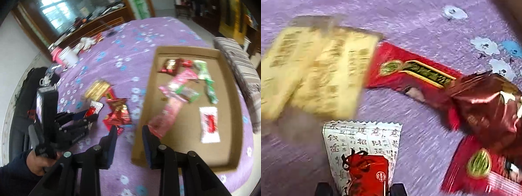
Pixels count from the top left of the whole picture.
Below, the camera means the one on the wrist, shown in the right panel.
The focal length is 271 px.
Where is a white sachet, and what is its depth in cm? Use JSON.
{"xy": [362, 168], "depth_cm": 11.6}
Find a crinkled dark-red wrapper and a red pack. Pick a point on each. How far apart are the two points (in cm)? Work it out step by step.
Crinkled dark-red wrapper: at (495, 111), depth ≈ 12.5 cm
Red pack: at (411, 74), depth ≈ 14.5 cm
Difference across the image ≈ 4.5 cm
Depth difference = 14.5 - 12.5 = 2.0 cm
Total distance = √(difference across the image² + depth difference²) = √(4.5² + 2.0²) = 4.9 cm
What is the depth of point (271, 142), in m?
0.145
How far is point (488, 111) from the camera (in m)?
0.127
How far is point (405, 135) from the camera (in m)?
0.147
